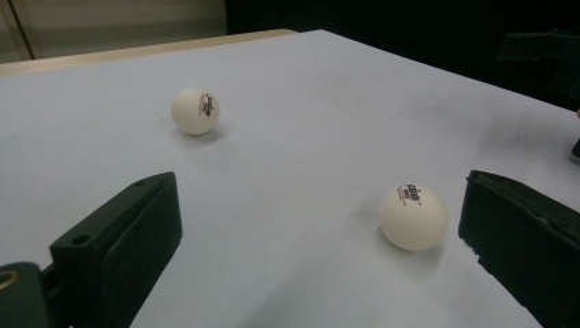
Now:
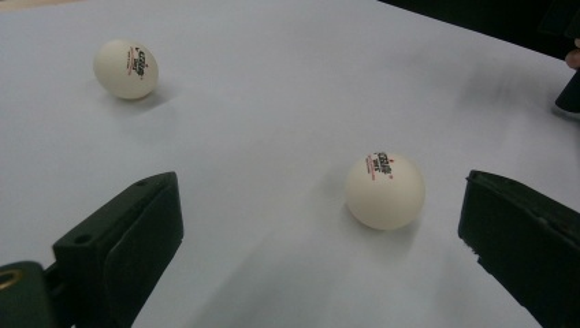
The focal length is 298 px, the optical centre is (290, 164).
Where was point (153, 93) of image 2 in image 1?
[214, 131]
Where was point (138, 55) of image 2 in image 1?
[208, 100]
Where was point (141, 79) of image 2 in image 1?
[208, 119]
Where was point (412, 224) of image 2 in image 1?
[438, 248]
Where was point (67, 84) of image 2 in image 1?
[145, 120]
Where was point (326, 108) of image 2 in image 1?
[358, 148]
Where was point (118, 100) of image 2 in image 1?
[185, 135]
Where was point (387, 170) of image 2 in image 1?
[416, 198]
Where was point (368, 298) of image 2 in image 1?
[401, 307]
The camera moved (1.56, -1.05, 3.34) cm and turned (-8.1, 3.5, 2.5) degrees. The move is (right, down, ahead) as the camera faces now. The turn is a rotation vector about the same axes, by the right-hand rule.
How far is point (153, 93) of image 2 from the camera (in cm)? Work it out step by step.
Match in image 1: (214, 131)
Lens distortion: small
Without the rotation = (214, 131) rotated by (8.1, -3.5, -2.5) degrees = (190, 90)
Shift in x = 190 - 153 = 37 px
Pixels from centre = 190 - 290 = -100 px
Depth = (focal length * move right - pixels from centre * move ahead) / shift = (298 * 1.56 - (-100) * 3.34) / 37 = (464.88 - (-334)) / 37 = 798.88 / 37 = 21.6 cm
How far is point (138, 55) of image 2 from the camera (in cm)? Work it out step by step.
Match in image 1: (208, 100)
Lens distortion: small
Without the rotation = (208, 100) rotated by (8.1, -3.5, -2.5) degrees = (180, 57)
Shift in x = 180 - 138 = 42 px
Pixels from centre = 180 - 290 = -110 px
Depth = (focal length * move right - pixels from centre * move ahead) / shift = (298 * 1.56 - (-110) * 3.34) / 42 = (464.88 - (-367.4)) / 42 = 832.28 / 42 = 19.8 cm
